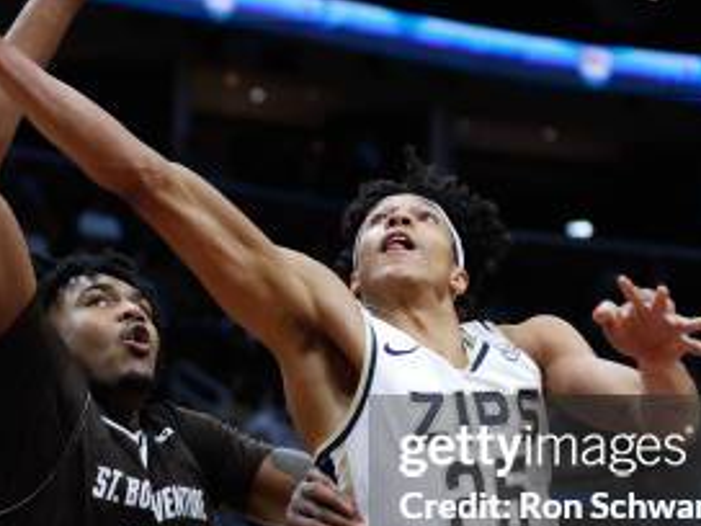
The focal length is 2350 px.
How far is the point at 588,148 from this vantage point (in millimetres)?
31673

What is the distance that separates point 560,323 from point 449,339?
0.46m

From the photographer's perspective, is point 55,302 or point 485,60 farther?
point 485,60

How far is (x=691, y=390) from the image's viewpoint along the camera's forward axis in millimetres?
5451

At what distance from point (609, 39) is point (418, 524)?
23576 millimetres

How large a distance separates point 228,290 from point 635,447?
1.21m

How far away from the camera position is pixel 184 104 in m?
28.7

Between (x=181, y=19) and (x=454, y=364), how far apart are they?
23296mm

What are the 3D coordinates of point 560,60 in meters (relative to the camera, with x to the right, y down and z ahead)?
(2.45, -2.37, 27.73)

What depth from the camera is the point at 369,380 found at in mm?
5006

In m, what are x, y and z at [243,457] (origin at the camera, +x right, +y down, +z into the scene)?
(-0.26, 0.47, 5.63)

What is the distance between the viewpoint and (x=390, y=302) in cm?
530

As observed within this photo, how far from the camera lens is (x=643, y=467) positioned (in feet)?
19.1

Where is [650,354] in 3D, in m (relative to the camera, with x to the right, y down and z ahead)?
(0.68, 0.21, 5.36)

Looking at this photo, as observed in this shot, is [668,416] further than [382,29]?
No

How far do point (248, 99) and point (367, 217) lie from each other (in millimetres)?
24752

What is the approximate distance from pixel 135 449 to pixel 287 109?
25288 mm

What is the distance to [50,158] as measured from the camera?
2489cm

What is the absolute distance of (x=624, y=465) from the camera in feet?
18.8

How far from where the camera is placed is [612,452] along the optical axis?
566cm

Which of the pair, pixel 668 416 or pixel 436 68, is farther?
pixel 436 68
